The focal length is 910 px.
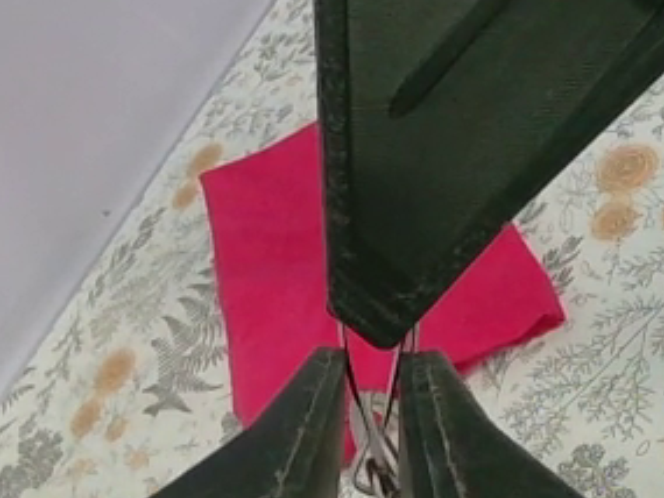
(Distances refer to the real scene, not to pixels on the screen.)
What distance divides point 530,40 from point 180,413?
0.546m

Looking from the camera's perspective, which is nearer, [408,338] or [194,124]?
[408,338]

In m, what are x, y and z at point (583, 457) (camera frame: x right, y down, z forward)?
(0.128, 0.106, 0.453)

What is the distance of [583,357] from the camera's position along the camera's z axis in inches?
19.20

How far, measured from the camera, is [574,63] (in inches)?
5.12

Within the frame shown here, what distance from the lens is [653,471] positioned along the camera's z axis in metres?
0.429

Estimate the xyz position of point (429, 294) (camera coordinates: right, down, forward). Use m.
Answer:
(0.015, 0.007, 0.138)

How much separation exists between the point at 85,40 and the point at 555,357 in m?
0.535

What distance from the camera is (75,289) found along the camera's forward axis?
32.11 inches

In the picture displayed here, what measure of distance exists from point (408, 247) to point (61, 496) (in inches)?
22.98

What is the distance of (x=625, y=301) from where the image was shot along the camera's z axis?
49.4 cm

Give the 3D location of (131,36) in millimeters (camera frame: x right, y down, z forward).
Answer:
(-185, -198, 857)

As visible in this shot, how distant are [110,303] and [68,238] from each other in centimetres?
10.3

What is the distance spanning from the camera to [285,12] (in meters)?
0.909

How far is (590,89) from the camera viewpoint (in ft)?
0.429

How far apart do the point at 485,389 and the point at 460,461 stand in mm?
428

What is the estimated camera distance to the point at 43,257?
0.819 metres

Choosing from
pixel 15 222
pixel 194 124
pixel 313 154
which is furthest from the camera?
pixel 194 124

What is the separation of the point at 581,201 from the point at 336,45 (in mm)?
455

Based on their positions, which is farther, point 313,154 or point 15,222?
point 15,222

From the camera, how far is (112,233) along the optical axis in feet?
2.799

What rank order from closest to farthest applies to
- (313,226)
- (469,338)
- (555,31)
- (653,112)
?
(555,31) → (469,338) → (653,112) → (313,226)

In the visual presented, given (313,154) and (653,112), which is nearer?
(653,112)
